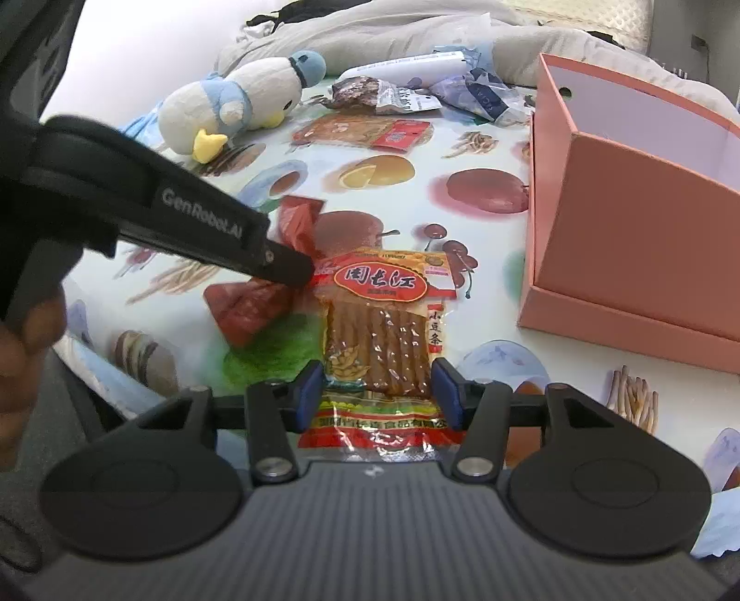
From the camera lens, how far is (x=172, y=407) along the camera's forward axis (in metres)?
0.075

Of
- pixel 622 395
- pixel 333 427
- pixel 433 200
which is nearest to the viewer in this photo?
pixel 333 427

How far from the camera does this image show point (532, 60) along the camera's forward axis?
1.769 ft

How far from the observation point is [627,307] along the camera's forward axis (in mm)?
151

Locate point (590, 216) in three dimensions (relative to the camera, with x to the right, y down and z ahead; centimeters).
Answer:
(9.6, -3.2, 13.0)

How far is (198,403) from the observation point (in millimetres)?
78

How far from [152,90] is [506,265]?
66.60 inches

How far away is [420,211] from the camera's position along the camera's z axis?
28.5 cm

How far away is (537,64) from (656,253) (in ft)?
2.095

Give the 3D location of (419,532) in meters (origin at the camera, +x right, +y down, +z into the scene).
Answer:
(0.006, 0.036, 0.041)

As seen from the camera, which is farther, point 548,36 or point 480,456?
point 548,36

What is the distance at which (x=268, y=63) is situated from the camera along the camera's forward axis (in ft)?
1.322

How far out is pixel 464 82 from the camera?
428 millimetres

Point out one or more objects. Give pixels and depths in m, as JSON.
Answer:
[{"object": "bean-stick packet", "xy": [383, 333], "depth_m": 0.156}, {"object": "plush penguin", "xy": [231, 101], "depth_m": 0.368}, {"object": "pink box", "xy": [648, 249], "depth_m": 0.125}]

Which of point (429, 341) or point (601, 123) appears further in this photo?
point (601, 123)

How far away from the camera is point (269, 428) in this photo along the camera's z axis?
0.071 m

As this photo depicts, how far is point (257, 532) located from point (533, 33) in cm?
81.8

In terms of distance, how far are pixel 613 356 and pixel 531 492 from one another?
17.2cm
